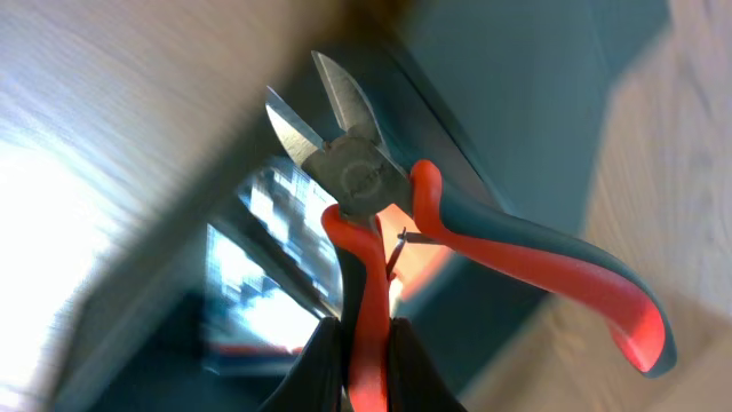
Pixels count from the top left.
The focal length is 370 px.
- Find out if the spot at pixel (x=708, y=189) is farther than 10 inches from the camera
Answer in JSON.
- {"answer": true}
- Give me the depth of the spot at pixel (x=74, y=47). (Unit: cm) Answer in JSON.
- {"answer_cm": 15}
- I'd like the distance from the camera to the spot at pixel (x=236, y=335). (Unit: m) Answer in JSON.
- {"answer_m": 0.23}
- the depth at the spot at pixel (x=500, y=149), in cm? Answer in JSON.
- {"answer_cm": 28}
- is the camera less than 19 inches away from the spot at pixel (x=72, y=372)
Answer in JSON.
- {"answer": true}
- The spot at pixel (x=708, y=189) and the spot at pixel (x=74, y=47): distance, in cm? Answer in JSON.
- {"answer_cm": 63}
